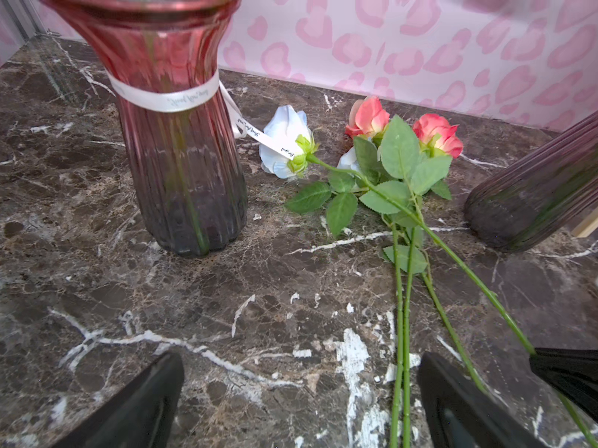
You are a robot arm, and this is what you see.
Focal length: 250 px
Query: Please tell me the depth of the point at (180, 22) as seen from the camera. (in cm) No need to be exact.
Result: 10 cm
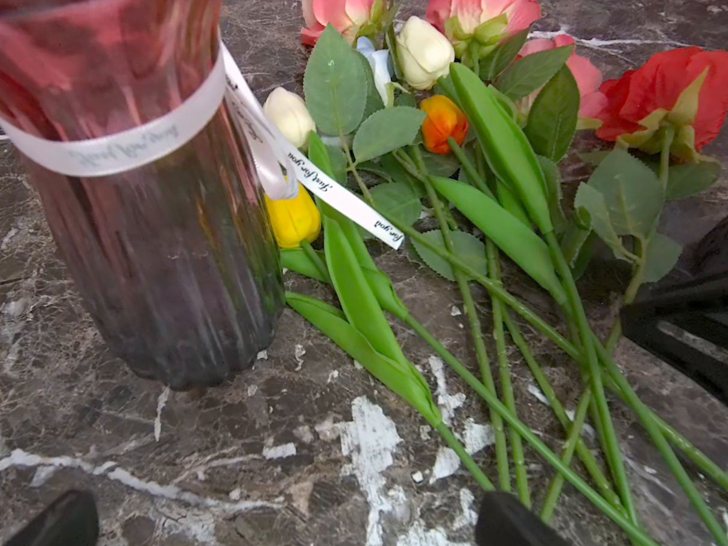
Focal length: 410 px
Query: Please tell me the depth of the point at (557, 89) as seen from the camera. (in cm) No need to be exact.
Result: 30 cm
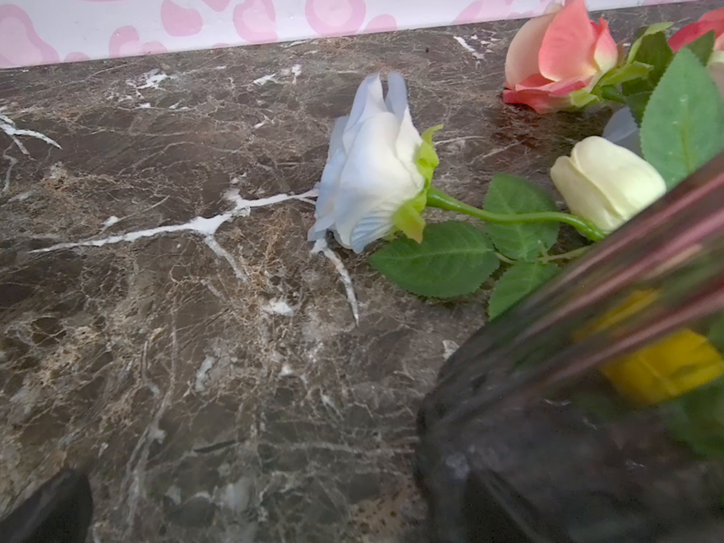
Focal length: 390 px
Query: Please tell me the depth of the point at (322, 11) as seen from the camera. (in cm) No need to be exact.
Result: 36 cm
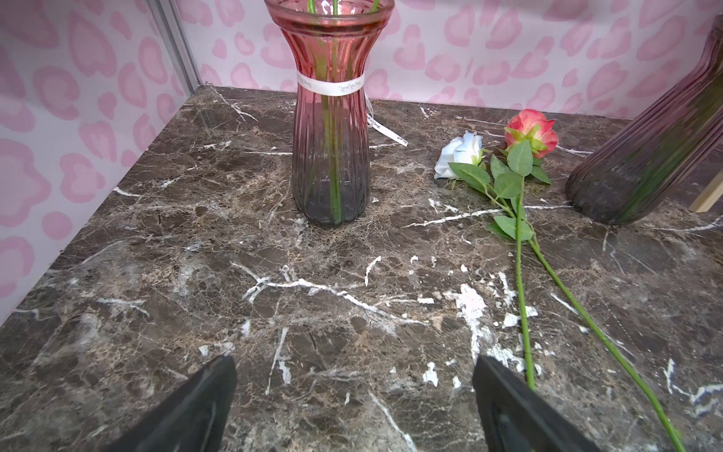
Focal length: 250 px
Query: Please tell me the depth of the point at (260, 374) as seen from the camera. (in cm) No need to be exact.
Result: 23 cm
